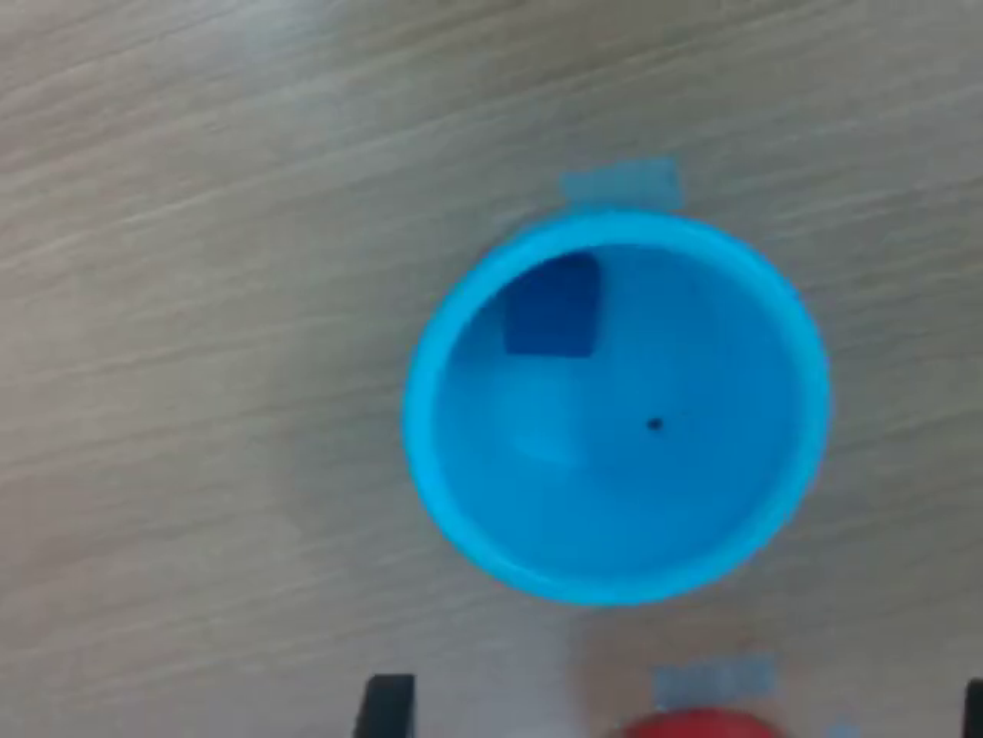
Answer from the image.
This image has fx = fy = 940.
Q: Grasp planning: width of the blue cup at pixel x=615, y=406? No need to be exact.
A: ~4 inches
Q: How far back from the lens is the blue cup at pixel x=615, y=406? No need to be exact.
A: ~12 inches
